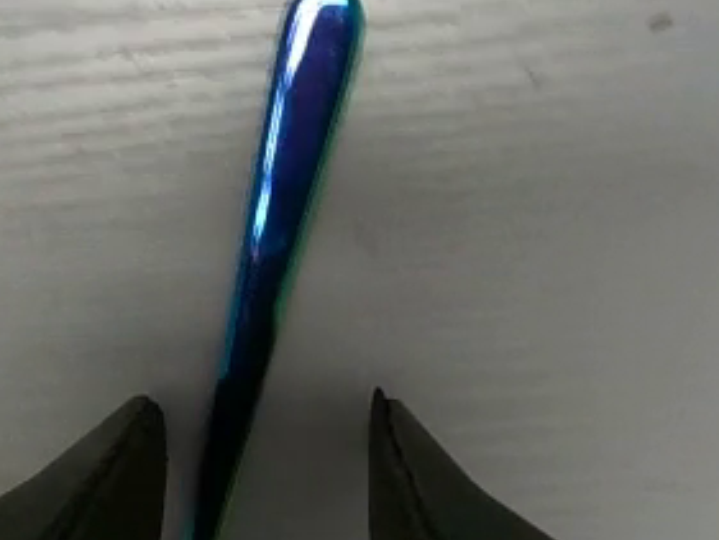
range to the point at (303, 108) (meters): 0.14
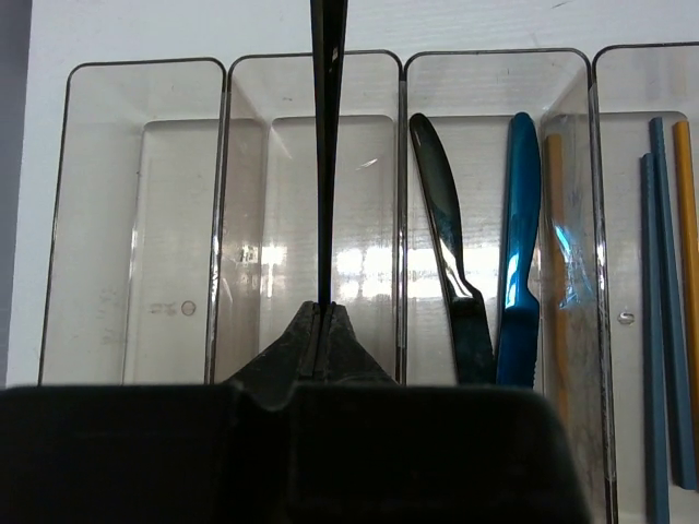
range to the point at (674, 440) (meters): 0.21
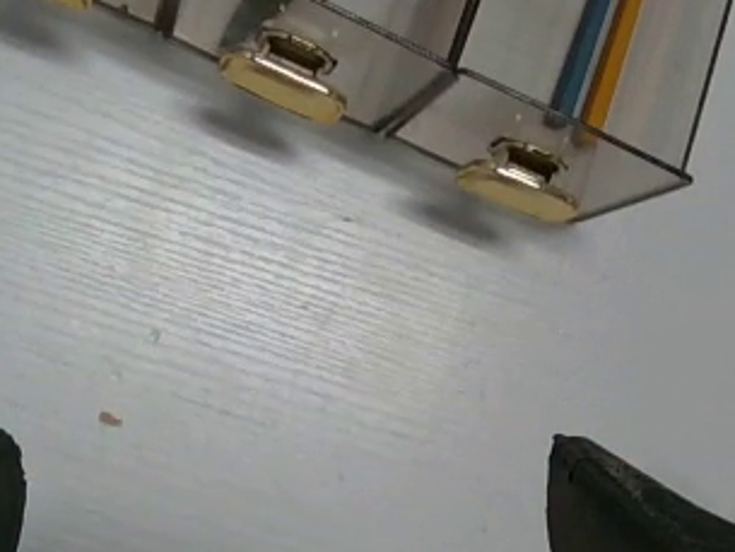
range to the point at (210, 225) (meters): 0.31
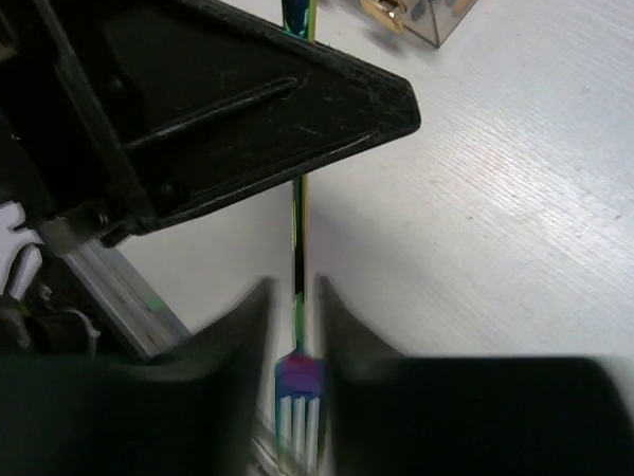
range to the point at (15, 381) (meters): 0.03
